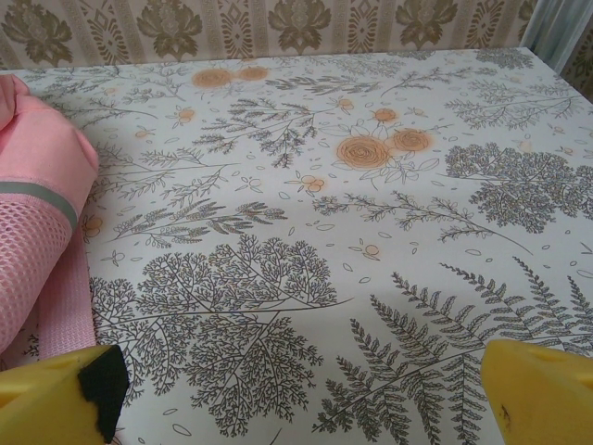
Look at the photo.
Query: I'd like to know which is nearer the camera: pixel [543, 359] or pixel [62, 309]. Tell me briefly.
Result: Pixel [543, 359], it seems.
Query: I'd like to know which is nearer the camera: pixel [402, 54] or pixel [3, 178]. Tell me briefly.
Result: Pixel [3, 178], it seems.
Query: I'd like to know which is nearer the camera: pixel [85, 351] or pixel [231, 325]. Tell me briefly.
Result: Pixel [85, 351], it seems.
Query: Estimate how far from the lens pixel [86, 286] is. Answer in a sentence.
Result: Its depth is about 197 mm.
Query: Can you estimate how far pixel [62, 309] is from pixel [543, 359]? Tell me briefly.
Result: Around 209 mm, point to point.
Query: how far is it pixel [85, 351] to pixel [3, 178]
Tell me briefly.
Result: Estimated: 149 mm.
